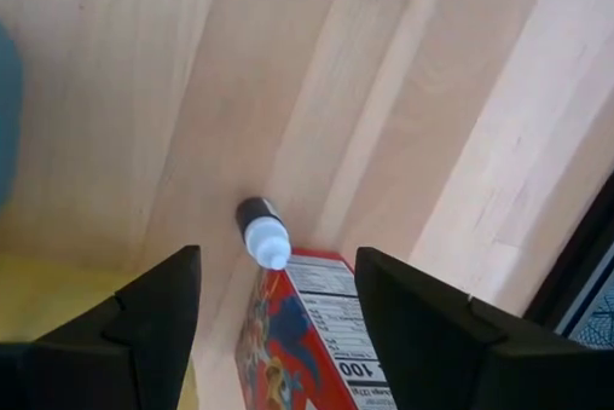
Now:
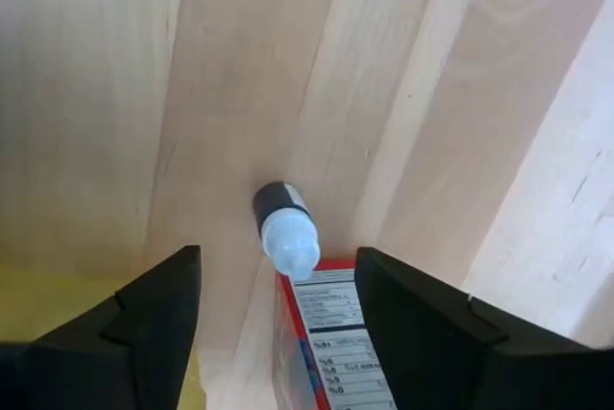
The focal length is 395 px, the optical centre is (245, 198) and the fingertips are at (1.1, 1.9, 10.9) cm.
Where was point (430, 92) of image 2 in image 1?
[377, 135]
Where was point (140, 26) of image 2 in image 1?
[164, 63]
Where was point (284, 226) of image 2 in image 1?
[263, 230]
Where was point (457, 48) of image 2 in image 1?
[397, 106]
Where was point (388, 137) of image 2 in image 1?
[344, 167]
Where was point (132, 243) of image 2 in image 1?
[132, 238]
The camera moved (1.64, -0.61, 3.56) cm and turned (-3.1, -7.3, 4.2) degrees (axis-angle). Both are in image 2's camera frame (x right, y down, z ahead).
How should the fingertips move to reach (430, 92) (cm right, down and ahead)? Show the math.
In image 1: (377, 135)
Lens distortion: small
Corrected for the turn = (377, 135) rotated by (3.1, 7.3, -4.2) degrees = (431, 97)
Parallax in y = 97 - 92 = 5 px, too small to triangulate
Depth by eye ≈ 14.1 cm
Right of the camera = (x - centre x) · depth / focal length = (430 - 245) · 14.1 / 395 = 6.6 cm
Down from the camera = (y - centre y) · depth / focal length = (92 - 198) · 14.1 / 395 = -3.8 cm
From the fingertips = (right, down, depth) - fingertips = (6.6, -3.8, 14.1) - (1.1, 1.9, 10.9) = (5.5, -5.7, 3.2) cm
Between the fingers? no
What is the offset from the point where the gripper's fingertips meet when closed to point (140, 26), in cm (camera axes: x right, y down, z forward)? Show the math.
In image 1: (164, 63)
Lens distortion: small
Corrected for the turn = (164, 63) rotated by (3.1, 7.3, -4.2) degrees = (204, 46)
Parallax in x = 204 - 140 = 64 px
Pixels from centre = 204 - 245 = -41 px
Depth = (focal length · move right - pixels from centre · move ahead) / parallax = (395 · 1.64 - (-41) · 3.56) / 64 = (647.8 - (-145.96)) / 64 = 793.76 / 64 = 12.4 cm
Right of the camera = (x - centre x) · depth / focal length = (140 - 245) · 12.4 / 395 = -3.3 cm
Down from the camera = (y - centre y) · depth / focal length = (26 - 198) · 12.4 / 395 = -5.4 cm
From the fingertips = (right, down, depth) - fingertips = (-3.3, -5.4, 12.4) - (1.1, 1.9, 10.9) = (-4.4, -7.3, 1.5) cm
Between the fingers? no
